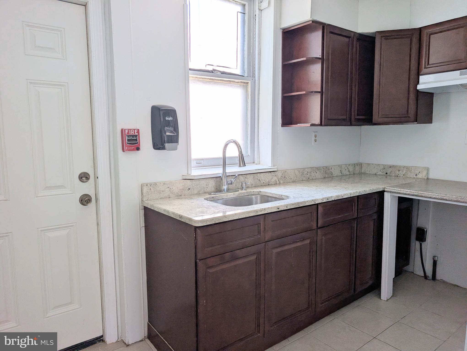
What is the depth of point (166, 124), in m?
1.963
